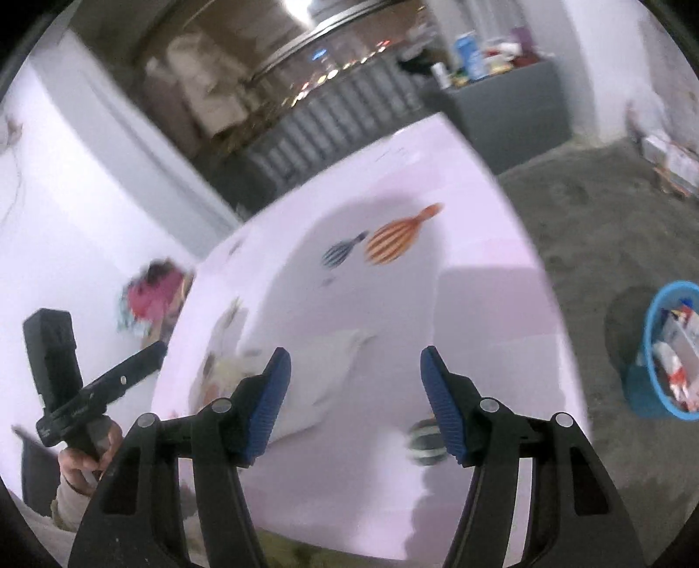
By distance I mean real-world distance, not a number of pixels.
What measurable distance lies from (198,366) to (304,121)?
7.314 feet

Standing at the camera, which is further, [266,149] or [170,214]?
[266,149]

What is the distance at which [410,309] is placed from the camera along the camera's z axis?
175mm

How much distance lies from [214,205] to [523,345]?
151.1 centimetres

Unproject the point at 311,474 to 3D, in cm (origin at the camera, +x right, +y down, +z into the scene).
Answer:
(-2.5, 11.5, 13.8)

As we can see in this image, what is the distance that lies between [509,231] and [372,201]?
161 millimetres

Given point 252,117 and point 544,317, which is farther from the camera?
point 252,117

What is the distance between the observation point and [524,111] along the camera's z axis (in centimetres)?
70.0

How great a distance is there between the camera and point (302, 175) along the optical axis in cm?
218.0

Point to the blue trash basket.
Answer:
(664,350)

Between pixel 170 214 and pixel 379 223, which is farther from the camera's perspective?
pixel 170 214

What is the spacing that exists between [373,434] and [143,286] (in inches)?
54.79

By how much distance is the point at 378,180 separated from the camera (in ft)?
1.00

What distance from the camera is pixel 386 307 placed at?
0.19m

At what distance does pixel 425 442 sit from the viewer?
0.388ft

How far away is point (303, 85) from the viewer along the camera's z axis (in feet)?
5.52

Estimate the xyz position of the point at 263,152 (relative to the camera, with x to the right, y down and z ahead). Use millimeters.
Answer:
(-770, -1236, 2029)

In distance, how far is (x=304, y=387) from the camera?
0.18 metres
